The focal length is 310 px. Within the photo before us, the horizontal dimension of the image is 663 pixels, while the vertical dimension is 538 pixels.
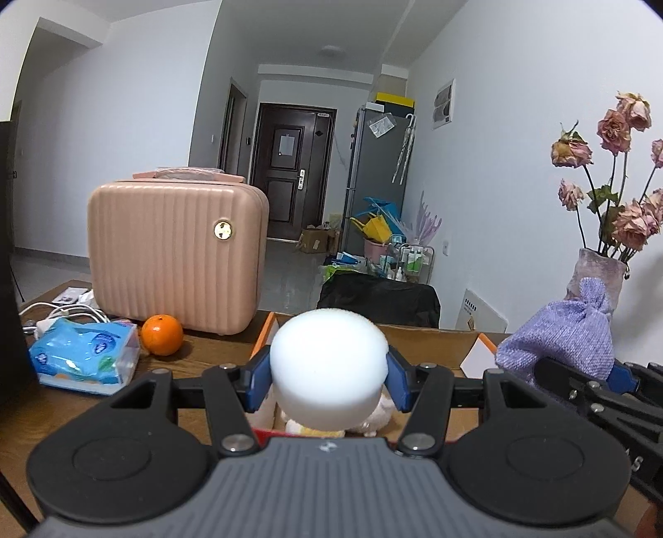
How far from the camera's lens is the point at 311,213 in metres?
4.63

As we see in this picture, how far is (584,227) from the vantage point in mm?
692

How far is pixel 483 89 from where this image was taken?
1326 mm

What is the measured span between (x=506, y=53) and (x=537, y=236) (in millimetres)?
964

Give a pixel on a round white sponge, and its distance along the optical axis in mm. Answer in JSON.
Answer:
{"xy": [330, 364], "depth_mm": 122}

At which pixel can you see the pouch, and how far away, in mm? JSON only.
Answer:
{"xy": [560, 339], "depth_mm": 138}

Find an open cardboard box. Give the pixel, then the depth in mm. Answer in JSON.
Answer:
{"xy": [431, 344], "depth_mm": 445}

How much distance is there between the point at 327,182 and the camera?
4.48m

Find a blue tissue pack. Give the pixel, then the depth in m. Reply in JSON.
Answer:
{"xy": [85, 356], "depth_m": 0.267}

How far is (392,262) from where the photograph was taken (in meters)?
2.19

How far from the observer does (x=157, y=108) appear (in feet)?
6.94

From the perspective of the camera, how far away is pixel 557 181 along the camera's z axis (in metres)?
0.83

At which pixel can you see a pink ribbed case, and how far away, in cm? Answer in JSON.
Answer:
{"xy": [174, 253], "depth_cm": 40.9}

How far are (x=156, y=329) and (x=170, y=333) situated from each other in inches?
0.83

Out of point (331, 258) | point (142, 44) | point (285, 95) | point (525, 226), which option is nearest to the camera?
point (525, 226)

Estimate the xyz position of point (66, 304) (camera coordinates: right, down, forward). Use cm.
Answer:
(-51.4, 5.3, 44.1)

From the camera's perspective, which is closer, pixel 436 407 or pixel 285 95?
pixel 436 407

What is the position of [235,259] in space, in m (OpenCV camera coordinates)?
(-0.131, -0.024, 0.418)

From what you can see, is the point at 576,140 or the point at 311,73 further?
the point at 311,73

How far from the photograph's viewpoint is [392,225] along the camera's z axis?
2.48 meters

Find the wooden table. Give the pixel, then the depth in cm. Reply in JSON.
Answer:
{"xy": [199, 356], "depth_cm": 40.8}

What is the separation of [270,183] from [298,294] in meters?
2.29

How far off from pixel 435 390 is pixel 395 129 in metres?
3.02
